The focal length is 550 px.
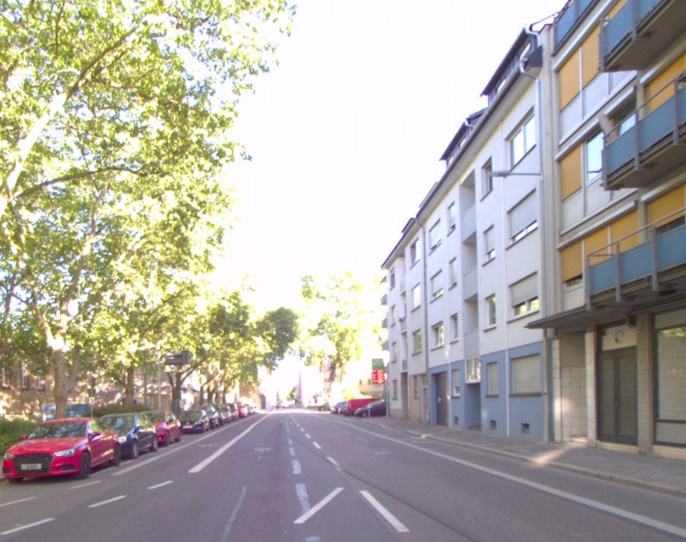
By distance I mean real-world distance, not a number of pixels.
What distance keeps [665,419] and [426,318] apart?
21046mm

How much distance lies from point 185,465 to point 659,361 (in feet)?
39.9

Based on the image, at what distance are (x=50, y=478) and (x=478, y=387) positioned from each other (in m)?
20.5

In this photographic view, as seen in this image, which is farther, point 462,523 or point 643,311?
point 643,311

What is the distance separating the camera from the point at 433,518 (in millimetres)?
7283

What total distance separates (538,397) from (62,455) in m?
15.1

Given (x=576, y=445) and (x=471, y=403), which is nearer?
(x=576, y=445)

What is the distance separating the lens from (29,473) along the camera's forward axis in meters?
10.3

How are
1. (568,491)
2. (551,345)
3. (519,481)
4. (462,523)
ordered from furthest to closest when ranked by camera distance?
1. (551,345)
2. (519,481)
3. (568,491)
4. (462,523)

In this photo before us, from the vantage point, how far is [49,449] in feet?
35.5

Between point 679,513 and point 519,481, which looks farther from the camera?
point 519,481

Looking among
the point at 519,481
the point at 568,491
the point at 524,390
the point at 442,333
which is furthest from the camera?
the point at 442,333

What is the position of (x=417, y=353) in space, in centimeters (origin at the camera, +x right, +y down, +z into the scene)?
(460, 545, 3570)

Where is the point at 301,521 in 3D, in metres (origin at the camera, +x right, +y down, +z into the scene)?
(-0.58, 3.50, 7.14)

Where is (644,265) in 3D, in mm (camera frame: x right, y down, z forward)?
(5901, 78, 12118)

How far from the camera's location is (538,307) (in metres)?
22.4

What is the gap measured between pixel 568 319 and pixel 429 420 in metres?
18.0

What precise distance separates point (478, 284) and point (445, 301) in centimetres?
480

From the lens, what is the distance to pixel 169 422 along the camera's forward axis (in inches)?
842

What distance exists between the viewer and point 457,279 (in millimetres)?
28880

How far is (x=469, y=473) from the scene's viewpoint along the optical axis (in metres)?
12.3

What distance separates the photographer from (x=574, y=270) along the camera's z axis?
58.1 ft

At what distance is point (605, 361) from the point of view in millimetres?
15529
